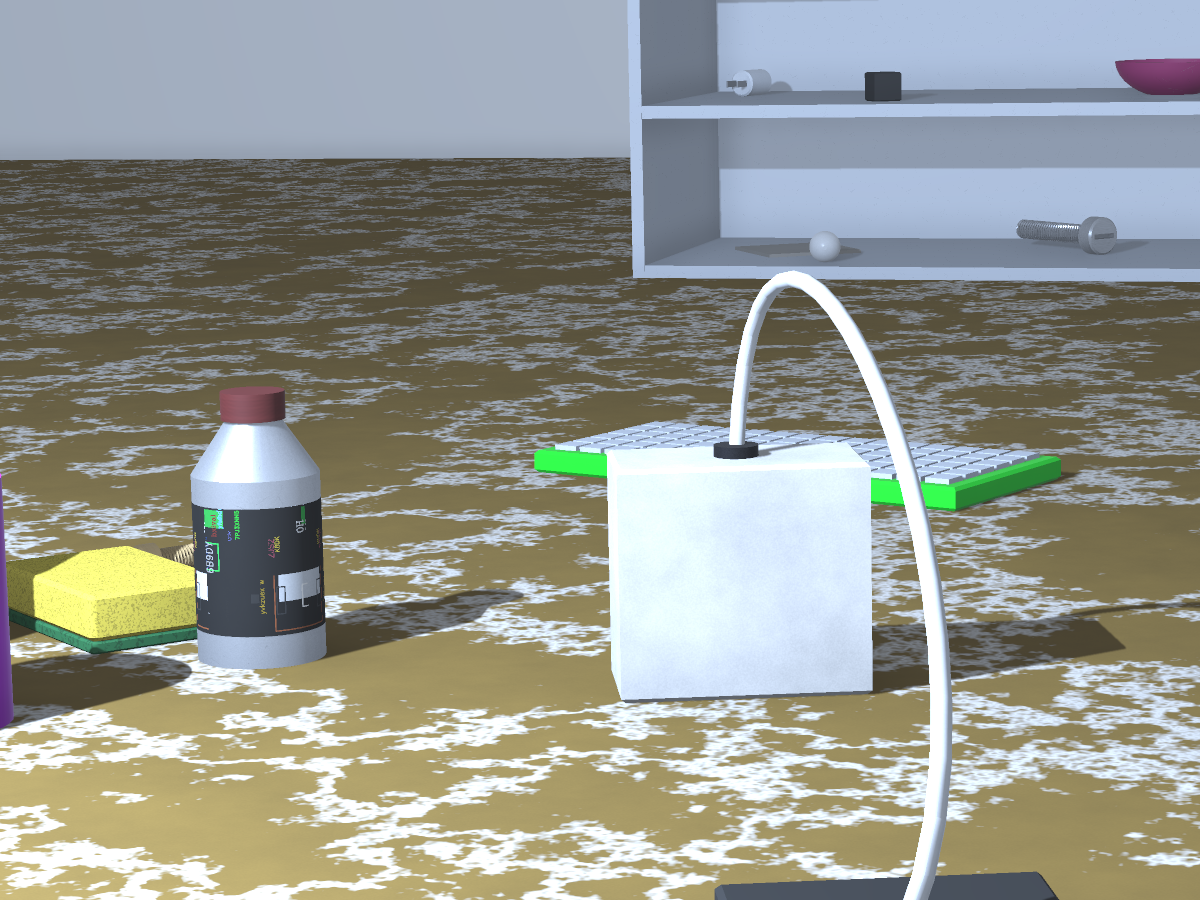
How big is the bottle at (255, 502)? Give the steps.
Real size ≈ 12.9 cm
Edge pixels: (251, 386), (263, 668)
Apparent size = √((263 - 251)² + (668 - 386)²) = 282 px
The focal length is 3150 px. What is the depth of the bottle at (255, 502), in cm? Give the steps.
Distance = focal length · real size / apparent size = 3150 · 12.9 / 282 = 144.1 cm
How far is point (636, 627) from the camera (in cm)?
135.3
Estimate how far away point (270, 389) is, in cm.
145.4
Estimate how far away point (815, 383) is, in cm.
235.7
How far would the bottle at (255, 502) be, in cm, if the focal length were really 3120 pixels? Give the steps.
Distance = focal length · real size / apparent size = 3120 · 12.9 / 282 = 142.7 cm
